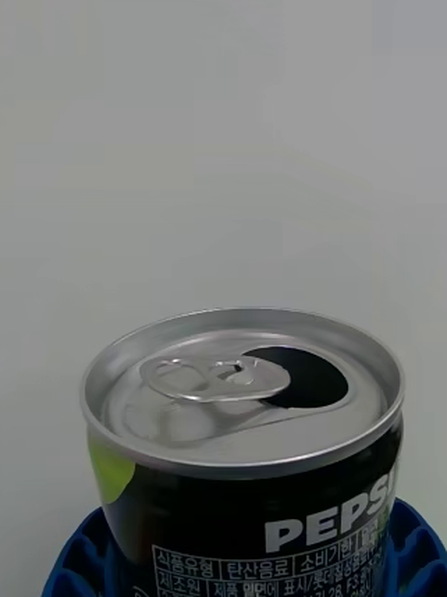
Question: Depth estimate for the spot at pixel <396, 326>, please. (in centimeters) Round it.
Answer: 30 centimeters

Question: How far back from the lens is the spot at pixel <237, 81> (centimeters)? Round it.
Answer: 24 centimeters

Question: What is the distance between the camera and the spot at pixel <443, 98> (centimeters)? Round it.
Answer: 28 centimeters

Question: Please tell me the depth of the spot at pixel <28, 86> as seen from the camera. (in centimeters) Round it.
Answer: 21 centimeters

